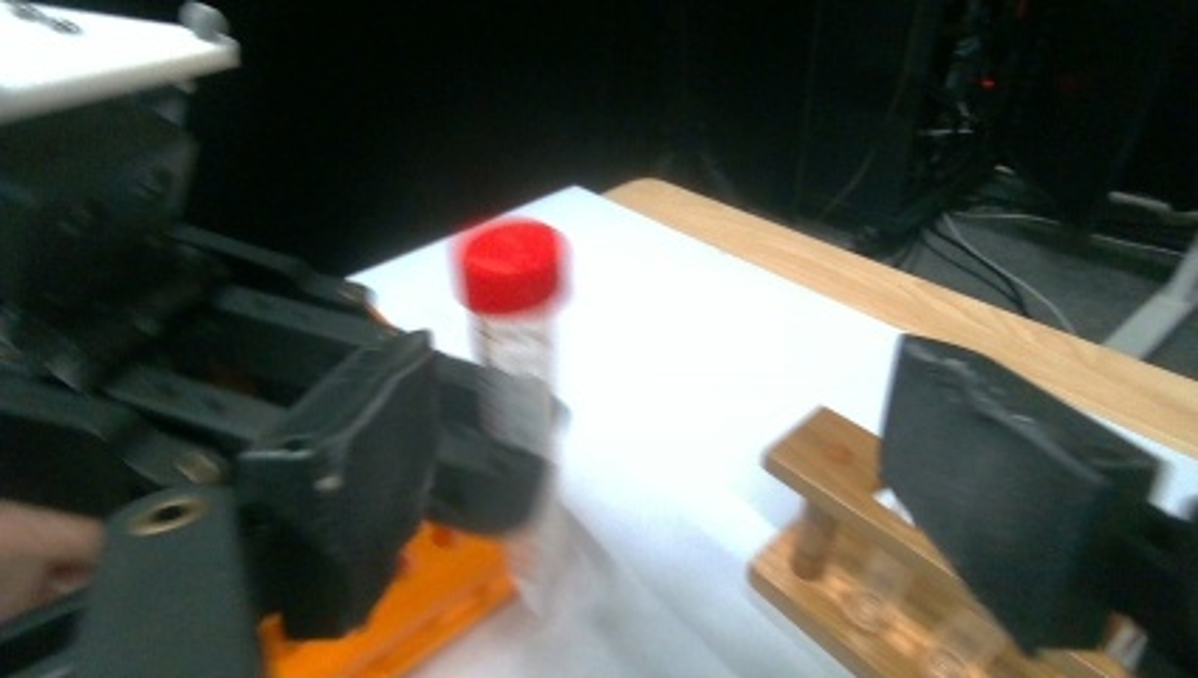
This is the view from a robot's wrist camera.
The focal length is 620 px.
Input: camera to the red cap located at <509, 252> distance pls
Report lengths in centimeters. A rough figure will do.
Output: approx. 11 centimeters
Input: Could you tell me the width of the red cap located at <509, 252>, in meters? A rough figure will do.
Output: approx. 0.02 meters
